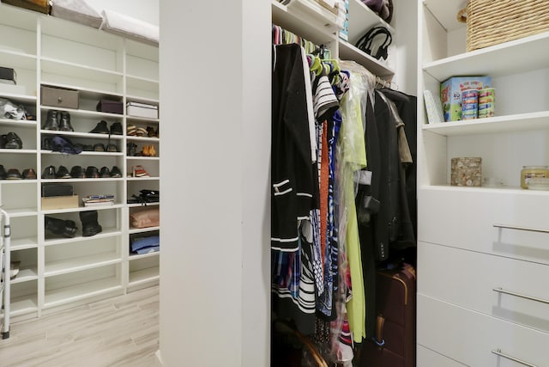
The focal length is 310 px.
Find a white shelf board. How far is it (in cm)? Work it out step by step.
Pixel: (81, 135)
Edge pixels: (40, 131), (123, 137)
Size in the image = √((123 − 40)² + (137 − 131)²) = 83 px
Actual size ≈ 67.0 cm
Distance from the camera = focal length × actual size / size in the image = 310 × 67.0 / 83 = 250.2 cm
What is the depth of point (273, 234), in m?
1.302
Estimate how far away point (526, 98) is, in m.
1.626
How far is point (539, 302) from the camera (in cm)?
132.3
